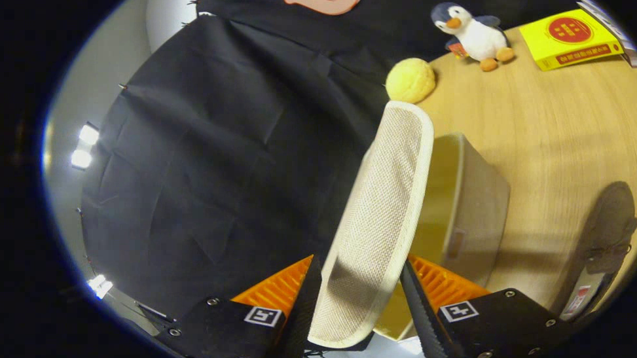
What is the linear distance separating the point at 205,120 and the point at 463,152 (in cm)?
97.6

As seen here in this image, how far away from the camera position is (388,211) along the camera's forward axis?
122 millimetres

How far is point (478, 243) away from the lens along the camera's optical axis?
0.583 ft

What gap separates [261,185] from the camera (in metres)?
0.907

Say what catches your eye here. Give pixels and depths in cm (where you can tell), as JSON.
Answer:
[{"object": "yellow ball", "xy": [410, 80], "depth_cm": 49.0}, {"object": "flat yellow box", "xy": [569, 38]}, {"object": "plush penguin", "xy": [474, 33], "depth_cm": 27.3}, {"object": "wooden table", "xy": [559, 122]}, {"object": "storage box", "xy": [479, 207], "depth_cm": 17.7}]

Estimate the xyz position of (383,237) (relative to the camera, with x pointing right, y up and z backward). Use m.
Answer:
(0.037, -0.041, -0.119)

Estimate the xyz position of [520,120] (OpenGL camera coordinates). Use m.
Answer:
(0.350, 0.118, -0.239)

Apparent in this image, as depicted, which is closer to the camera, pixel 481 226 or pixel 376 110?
pixel 481 226

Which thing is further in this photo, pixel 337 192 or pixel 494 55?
pixel 337 192

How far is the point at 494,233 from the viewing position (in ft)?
0.657

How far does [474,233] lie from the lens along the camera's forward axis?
0.172m

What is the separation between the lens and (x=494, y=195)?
0.656ft

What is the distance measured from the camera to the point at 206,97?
0.843m

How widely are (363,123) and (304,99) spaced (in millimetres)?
333

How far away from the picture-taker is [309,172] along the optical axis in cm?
97.8

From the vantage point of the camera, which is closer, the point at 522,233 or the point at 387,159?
the point at 387,159

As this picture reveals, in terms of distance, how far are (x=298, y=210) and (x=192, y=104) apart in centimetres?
75.6

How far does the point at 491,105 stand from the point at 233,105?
3.179 ft
